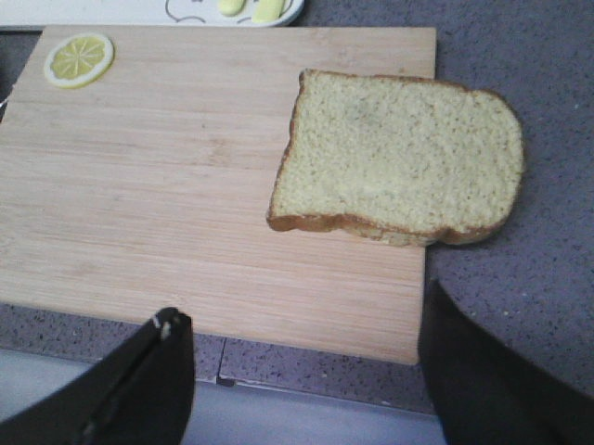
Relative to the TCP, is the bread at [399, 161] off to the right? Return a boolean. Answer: true
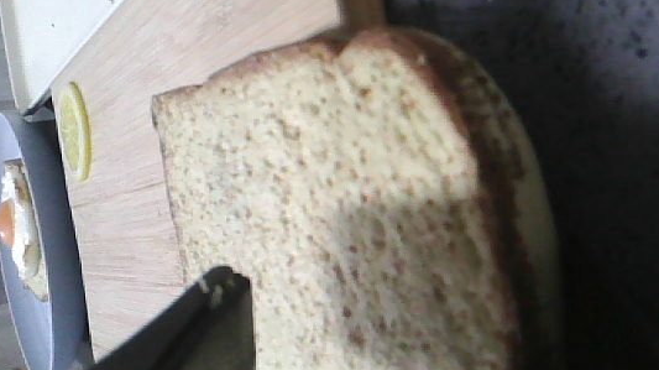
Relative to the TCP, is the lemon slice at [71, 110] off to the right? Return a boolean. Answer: false
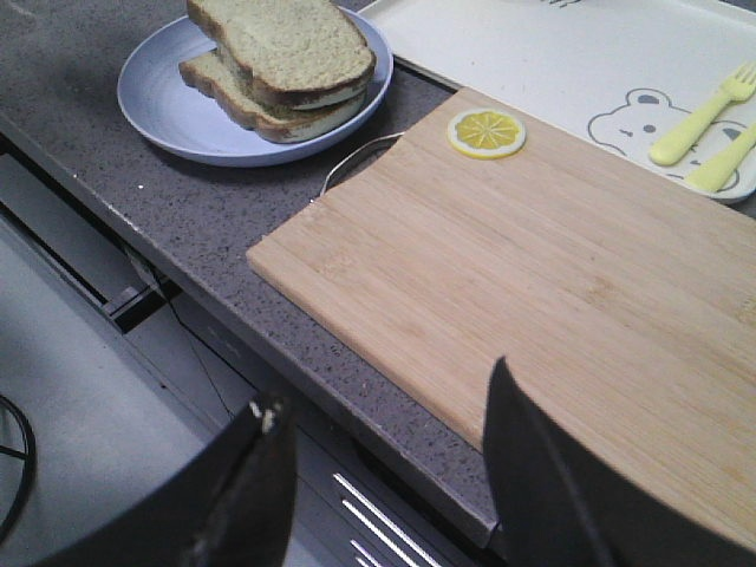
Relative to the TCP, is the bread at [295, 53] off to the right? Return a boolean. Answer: false
